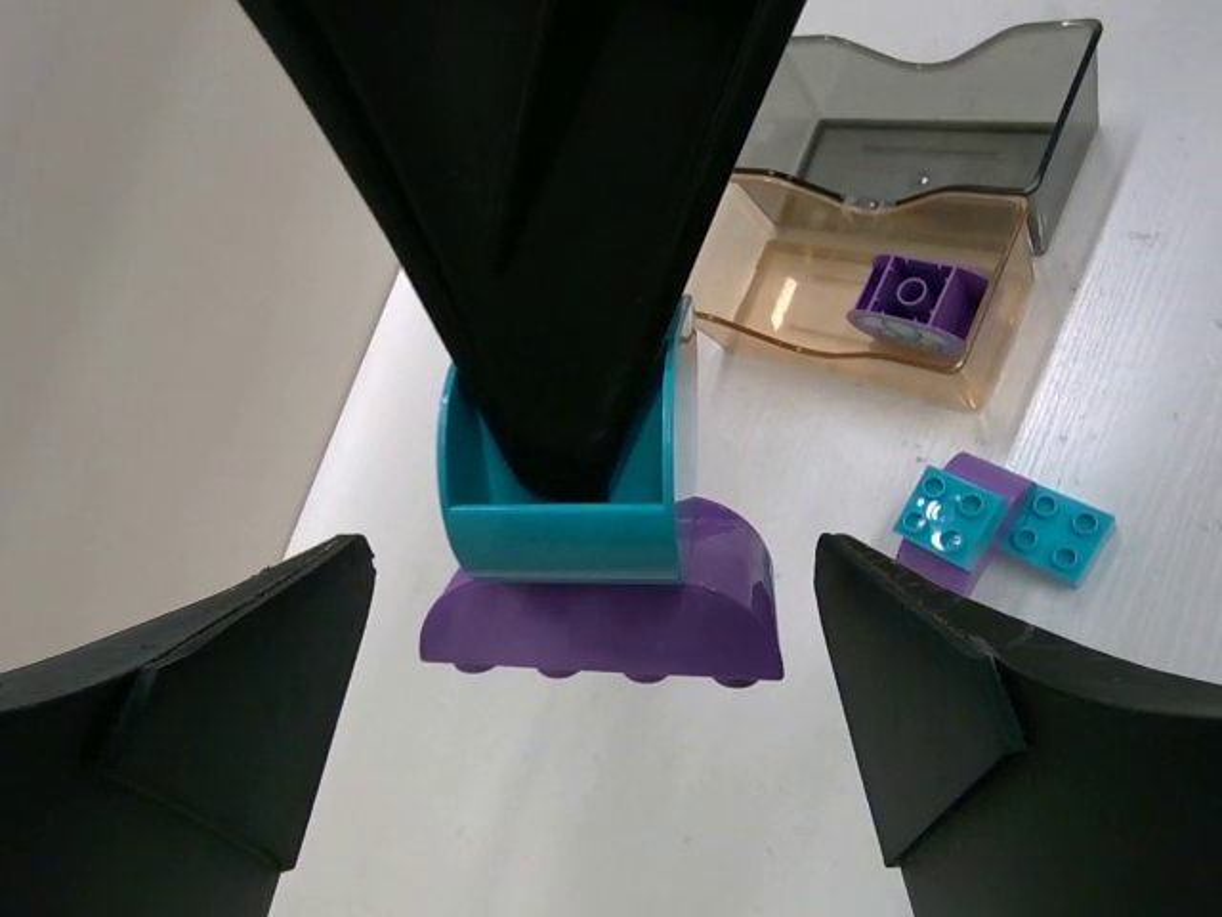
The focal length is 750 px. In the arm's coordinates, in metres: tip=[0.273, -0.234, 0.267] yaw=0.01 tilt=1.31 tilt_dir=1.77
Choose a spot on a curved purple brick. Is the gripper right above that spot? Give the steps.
Curved purple brick: pixel (602, 616)
Going straight down, the gripper lands at: (919, 662)
Error right in the picture ≈ 0.015 m (measured in the arm's xy plane; from this camera angle, the point appears left of the landing spot)
Error up in the picture ≈ -0.016 m (measured in the arm's xy plane; from this camera angle, the point appears above the landing spot)
Picture right, in the arm's axes = (cos(yaw), sin(yaw)) = (cos(0.01), sin(0.01)) = (1.000, 0.010)
Picture up, in the arm's axes = (-sin(yaw), cos(yaw)) = (-0.010, 1.000)
Move = error right × picture right + error up × picture up = 0.015 × (1.000, 0.010) + (-0.016) × (-0.010, 1.000) = (0.015, -0.016) m
New position = tip + move = (0.273, -0.234) + (0.015, -0.016) = (0.288, -0.250) m
Distance to move = √(0.015² + (-0.016)²) = 0.022 m
Lined up (within 0.02 m)? 0.022 ≥ 0.02, so no
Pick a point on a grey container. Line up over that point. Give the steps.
Grey container: pixel (917, 79)
Going straight down, the gripper lands at: (919, 662)
Error right in the picture ≈ 0.052 m
Error up in the picture ≈ 0.283 m
Picture right, in the arm's axes = (cos(yaw), sin(yaw)) = (cos(0.01), sin(0.01)) = (1.000, 0.010)
Picture up, in the arm's axes = (-sin(yaw), cos(yaw)) = (-0.010, 1.000)
Move = error right × picture right + error up × picture up = 0.052 × (1.000, 0.010) + 0.283 × (-0.010, 1.000) = (0.049, 0.284) m
New position = tip + move = (0.273, -0.234) + (0.049, 0.284) = (0.322, 0.050) m
Distance to move = √(0.049² + 0.284²) = 0.288 m
Lined up to begin with (within 0.02 m)? 0.288 ≥ 0.02, so no
